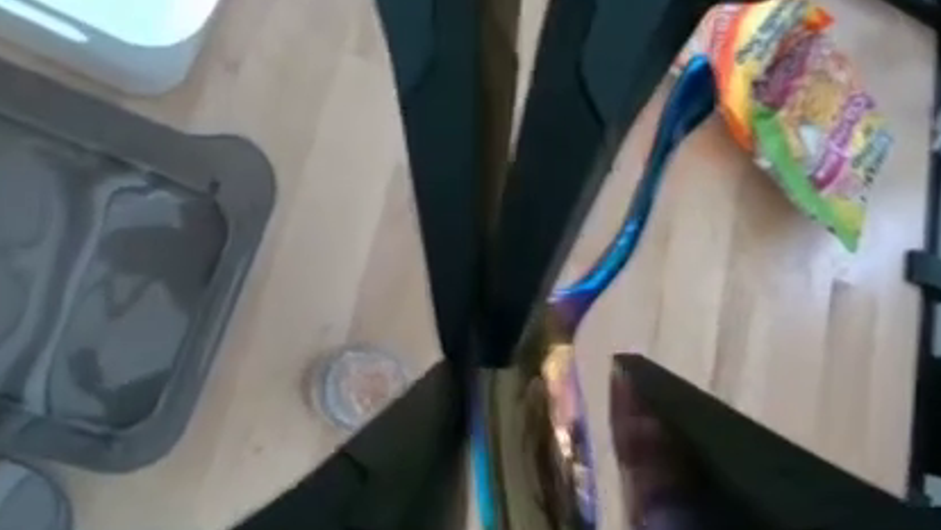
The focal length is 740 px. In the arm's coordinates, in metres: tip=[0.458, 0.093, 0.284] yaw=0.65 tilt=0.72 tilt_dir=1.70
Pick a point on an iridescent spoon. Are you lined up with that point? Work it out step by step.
Iridescent spoon: pixel (530, 421)
Spot straight below the gripper: (535, 379)
Error right in the image ≈ -0.004 m
Error up in the image ≈ -0.007 m
Image right, in the arm's axes = (cos(yaw), sin(yaw)) = (cos(0.65), sin(0.65)) = (0.796, 0.605)
Image up, in the arm's axes = (-sin(yaw), cos(yaw)) = (-0.605, 0.796)
Move = error right × image right + error up × image up = -0.004 × (0.796, 0.605) + (-0.007) × (-0.605, 0.796) = (0.001, -0.008) m
New position = tip + move = (0.458, 0.093) + (0.001, -0.008) = (0.459, 0.085) m
Distance to move = √(0.001² + (-0.008)²) = 0.008 m
Lined up (within 0.02 m)? 0.008 < 0.02, so yes
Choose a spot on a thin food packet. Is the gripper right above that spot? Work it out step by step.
Thin food packet: pixel (796, 105)
Spot straight below the gripper: (535, 379)
Error right in the image ≈ 0.315 m
Error up in the image ≈ 0.201 m
Image right, in the arm's axes = (cos(yaw), sin(yaw)) = (cos(0.65), sin(0.65)) = (0.796, 0.605)
Image up, in the arm's axes = (-sin(yaw), cos(yaw)) = (-0.605, 0.796)
Move = error right × image right + error up × image up = 0.315 × (0.796, 0.605) + 0.201 × (-0.605, 0.796) = (0.129, 0.351) m
New position = tip + move = (0.458, 0.093) + (0.129, 0.351) = (0.587, 0.444) m
Distance to move = √(0.129² + 0.351²) = 0.374 m
Lined up (within 0.02 m)? 0.374 ≥ 0.02, so no
